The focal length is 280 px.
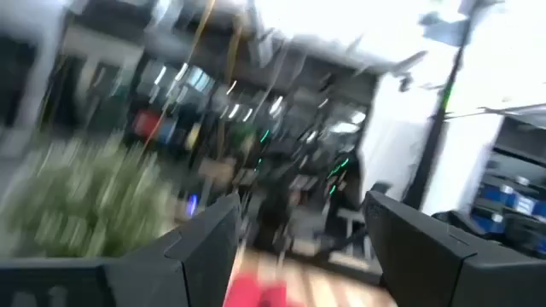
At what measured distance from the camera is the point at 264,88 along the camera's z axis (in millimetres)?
3901

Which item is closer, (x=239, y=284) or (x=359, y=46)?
(x=239, y=284)

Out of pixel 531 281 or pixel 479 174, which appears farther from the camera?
pixel 479 174

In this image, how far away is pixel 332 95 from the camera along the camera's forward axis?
155.18 inches

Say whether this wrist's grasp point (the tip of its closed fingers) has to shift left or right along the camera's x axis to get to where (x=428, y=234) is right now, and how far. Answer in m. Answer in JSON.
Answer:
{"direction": "right", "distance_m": 0.028}

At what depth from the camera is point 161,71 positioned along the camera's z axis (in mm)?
3858

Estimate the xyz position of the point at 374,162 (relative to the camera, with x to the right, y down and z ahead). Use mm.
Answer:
(1394, 89, 3883)

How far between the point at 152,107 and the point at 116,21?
1.344 meters

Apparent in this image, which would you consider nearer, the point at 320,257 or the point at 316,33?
the point at 320,257

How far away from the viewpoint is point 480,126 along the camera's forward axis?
3901 millimetres

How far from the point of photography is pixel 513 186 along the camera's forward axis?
370.3 centimetres

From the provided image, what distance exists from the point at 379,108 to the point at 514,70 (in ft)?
4.948

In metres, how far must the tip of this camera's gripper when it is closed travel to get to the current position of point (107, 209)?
0.301

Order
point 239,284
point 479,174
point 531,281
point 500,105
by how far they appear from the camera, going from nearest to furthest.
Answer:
1. point 531,281
2. point 239,284
3. point 500,105
4. point 479,174

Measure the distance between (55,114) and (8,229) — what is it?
4.609m

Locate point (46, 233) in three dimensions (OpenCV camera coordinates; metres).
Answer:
(-0.242, 0.081, 0.288)

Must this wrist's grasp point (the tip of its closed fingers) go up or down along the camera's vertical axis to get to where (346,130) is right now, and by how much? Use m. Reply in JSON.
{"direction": "up", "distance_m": 0.378}

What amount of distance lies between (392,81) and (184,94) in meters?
2.926

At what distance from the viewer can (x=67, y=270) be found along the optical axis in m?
0.035

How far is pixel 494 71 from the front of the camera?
10.378 feet

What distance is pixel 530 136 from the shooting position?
369.1cm

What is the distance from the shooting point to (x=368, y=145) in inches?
154.09

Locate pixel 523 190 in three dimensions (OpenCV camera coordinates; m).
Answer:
(3.341, 0.466, 3.688)

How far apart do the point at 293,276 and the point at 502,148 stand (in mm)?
4354

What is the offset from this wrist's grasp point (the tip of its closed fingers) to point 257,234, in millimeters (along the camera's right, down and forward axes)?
(-60, 191, 628)

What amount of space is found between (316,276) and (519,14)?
355.3 centimetres

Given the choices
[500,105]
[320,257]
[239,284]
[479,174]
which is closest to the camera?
[239,284]
